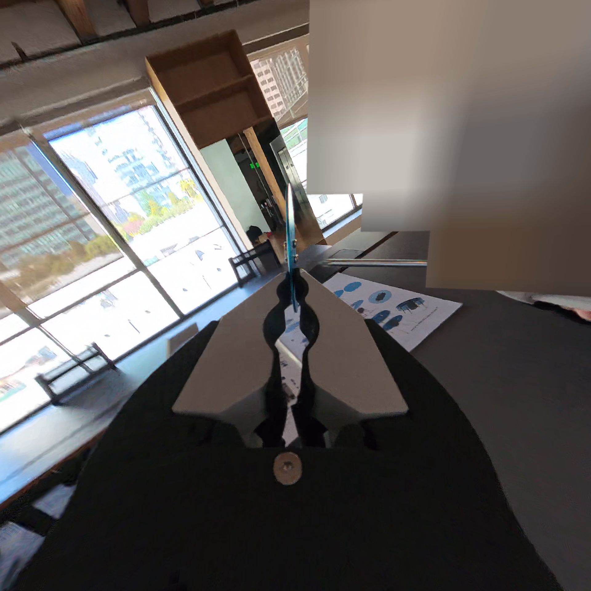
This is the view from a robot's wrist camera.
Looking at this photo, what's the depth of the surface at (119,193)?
The camera is separated from the surface at (119,193) by 285.8 cm.
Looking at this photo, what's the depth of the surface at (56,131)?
The camera is separated from the surface at (56,131) by 241.6 cm.
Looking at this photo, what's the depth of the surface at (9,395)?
The camera is separated from the surface at (9,395) by 281.2 cm.
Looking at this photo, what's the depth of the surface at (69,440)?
The camera is separated from the surface at (69,440) by 127.6 cm.
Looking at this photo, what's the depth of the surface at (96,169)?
The camera is separated from the surface at (96,169) by 271.2 cm.
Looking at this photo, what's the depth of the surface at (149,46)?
The camera is separated from the surface at (149,46) by 245.1 cm.
